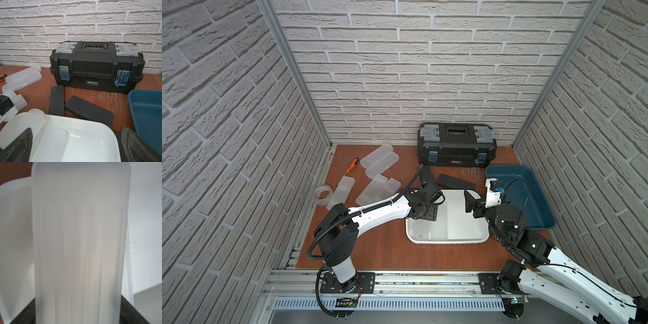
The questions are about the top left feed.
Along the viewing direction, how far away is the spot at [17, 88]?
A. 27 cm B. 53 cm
B.

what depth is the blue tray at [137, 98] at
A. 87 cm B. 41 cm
B.

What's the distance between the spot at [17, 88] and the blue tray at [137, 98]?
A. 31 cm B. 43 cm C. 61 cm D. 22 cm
C.

